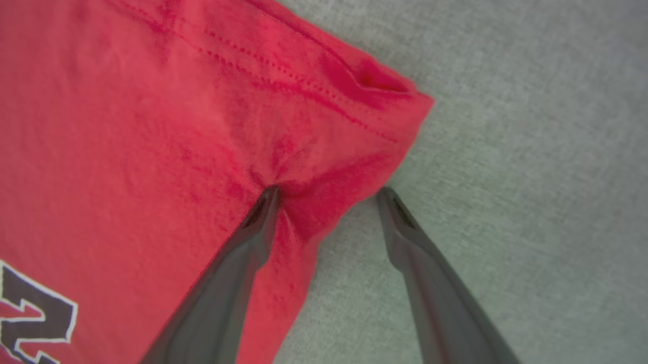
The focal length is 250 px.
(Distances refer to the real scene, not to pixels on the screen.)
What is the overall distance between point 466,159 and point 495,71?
0.03 metres

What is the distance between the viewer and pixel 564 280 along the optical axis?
105mm

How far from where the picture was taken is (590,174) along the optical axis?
0.295ft

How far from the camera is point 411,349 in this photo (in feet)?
0.38

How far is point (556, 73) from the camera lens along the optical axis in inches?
3.16

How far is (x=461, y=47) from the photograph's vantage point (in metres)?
0.08

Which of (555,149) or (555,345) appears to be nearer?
(555,149)

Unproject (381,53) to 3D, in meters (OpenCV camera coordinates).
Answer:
(0.020, -0.043, 0.083)

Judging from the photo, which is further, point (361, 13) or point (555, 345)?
point (555, 345)

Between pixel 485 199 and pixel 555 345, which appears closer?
pixel 485 199

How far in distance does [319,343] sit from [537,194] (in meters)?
0.11

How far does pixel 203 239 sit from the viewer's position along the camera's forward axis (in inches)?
4.18

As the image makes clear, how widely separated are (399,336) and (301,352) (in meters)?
0.05

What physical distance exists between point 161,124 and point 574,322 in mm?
212

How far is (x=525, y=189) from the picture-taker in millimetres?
91

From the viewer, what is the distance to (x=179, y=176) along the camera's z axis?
101 millimetres

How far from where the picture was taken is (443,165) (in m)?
0.09

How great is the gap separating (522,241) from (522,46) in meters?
0.07

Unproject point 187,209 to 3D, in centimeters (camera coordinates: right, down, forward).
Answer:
(-5.7, 1.3, 10.4)

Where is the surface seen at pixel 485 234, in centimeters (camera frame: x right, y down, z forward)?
(6.5, 2.2, 9.6)
